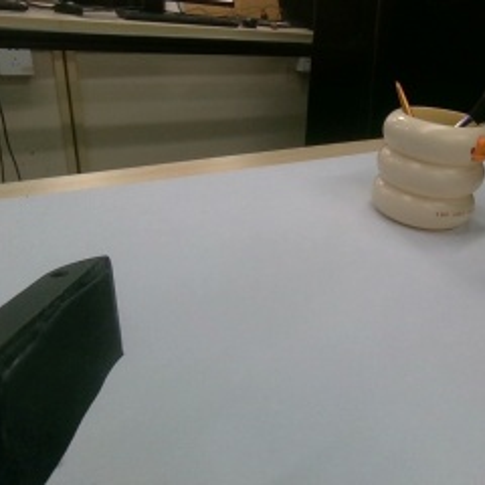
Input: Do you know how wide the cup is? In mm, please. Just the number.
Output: 96
